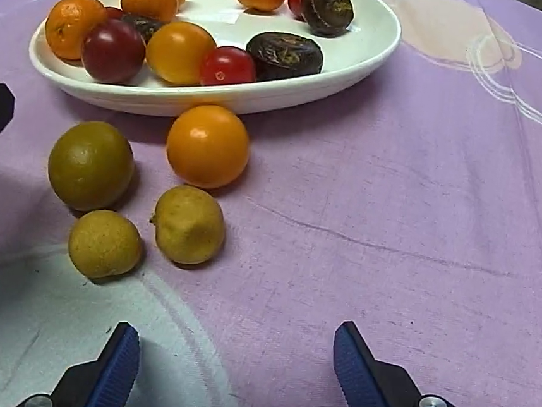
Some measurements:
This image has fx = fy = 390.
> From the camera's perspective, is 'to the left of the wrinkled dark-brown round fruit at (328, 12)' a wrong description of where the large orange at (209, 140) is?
no
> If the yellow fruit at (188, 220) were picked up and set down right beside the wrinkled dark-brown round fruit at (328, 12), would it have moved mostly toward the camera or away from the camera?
away from the camera
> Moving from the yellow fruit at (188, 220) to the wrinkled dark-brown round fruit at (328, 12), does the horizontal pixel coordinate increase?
yes
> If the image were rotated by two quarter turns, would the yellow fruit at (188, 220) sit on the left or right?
right
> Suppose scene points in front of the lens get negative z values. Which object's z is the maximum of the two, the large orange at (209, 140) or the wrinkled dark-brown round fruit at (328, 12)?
the large orange
